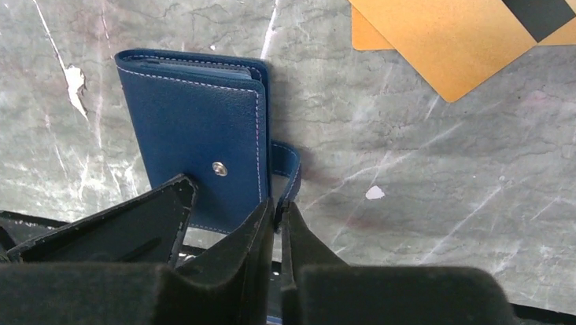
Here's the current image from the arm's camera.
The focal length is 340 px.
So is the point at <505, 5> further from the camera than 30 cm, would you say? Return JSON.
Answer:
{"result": false}
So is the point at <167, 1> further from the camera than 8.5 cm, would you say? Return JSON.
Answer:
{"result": true}
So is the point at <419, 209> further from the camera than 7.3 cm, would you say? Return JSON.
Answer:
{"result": true}
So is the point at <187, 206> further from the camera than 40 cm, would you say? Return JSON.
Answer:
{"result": false}
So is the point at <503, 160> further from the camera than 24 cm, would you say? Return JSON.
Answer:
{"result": false}
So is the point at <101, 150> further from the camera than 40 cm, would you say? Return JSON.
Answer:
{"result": false}
